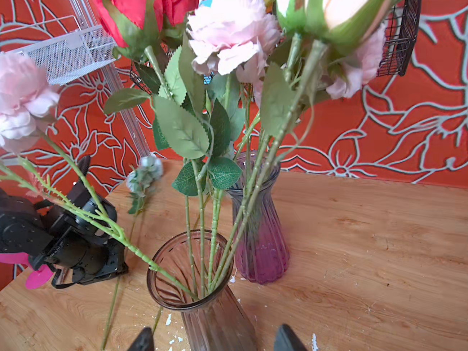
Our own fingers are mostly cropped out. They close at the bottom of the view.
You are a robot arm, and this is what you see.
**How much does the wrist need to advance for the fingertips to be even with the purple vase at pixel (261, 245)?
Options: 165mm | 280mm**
280mm

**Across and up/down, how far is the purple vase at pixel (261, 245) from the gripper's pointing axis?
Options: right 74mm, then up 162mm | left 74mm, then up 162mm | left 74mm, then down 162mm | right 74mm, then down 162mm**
right 74mm, then down 162mm

